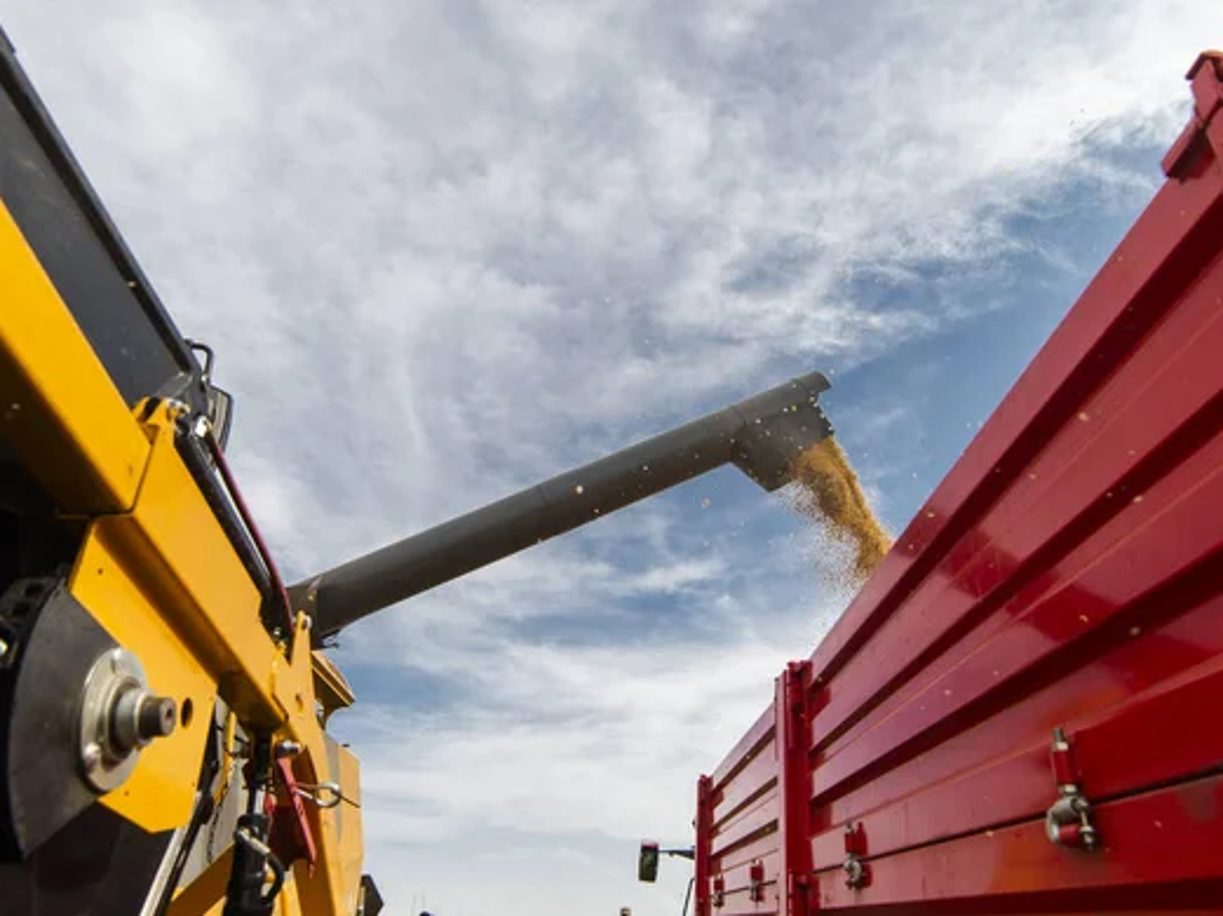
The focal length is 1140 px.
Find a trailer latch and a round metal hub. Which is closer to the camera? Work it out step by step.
Trailer latch: pixel (1069, 802), depth ≈ 172.5 cm
Round metal hub: pixel (106, 719), depth ≈ 153.1 cm
Depths: 153.1 < 172.5
Answer: round metal hub
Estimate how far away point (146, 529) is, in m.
1.643
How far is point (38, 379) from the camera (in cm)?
141.6
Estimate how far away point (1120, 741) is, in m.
1.643
